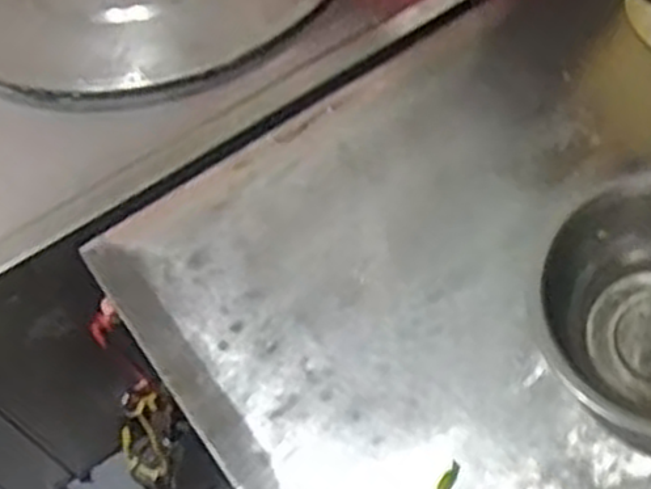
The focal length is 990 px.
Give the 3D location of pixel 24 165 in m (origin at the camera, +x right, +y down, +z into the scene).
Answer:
(-0.215, -0.057, 0.744)

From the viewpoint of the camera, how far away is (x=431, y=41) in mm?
741

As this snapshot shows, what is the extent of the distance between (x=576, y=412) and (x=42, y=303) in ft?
1.277

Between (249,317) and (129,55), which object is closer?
(249,317)

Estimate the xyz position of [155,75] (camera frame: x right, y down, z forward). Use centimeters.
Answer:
(-13.1, -13.2, 79.0)

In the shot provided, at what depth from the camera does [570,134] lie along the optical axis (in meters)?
0.652

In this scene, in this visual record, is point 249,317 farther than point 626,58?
No

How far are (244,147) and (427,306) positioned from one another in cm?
18.5

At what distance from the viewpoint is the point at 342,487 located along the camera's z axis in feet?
1.837

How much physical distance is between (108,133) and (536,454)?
394mm

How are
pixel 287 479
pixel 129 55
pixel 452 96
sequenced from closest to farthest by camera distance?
pixel 287 479, pixel 452 96, pixel 129 55

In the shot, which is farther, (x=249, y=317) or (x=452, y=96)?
(x=452, y=96)

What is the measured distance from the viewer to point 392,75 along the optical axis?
0.725 meters

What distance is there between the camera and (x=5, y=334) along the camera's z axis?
2.447ft

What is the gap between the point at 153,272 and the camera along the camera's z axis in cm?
64.2

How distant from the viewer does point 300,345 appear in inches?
23.75

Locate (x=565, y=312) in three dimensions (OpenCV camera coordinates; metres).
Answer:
(0.144, 0.041, 0.577)

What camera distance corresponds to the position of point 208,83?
2.457ft

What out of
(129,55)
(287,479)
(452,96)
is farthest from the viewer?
(129,55)

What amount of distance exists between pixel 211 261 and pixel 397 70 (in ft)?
0.681

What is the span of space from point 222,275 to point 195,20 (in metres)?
0.255

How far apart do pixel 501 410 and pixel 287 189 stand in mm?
207

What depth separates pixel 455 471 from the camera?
0.556 metres
